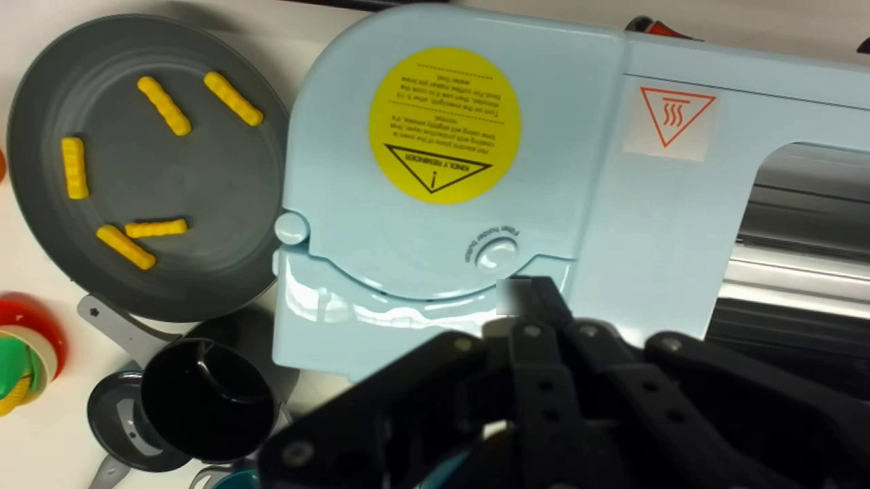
the yellow oval label near (445, 107) real width ... 6.5 cm.
closest to lens, the grey pan near (204, 177) or the yellow oval label near (445, 107) ... The yellow oval label.
